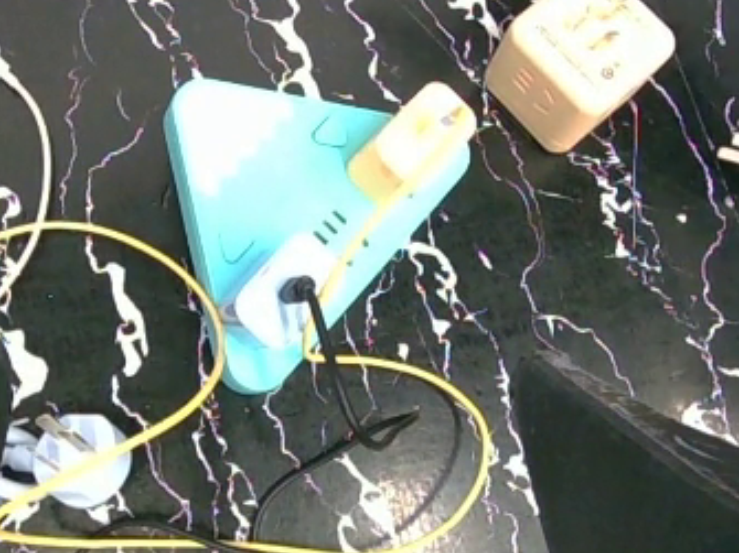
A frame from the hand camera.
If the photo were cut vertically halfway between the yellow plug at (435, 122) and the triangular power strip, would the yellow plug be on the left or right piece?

right

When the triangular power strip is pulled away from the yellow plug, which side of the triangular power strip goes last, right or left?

right

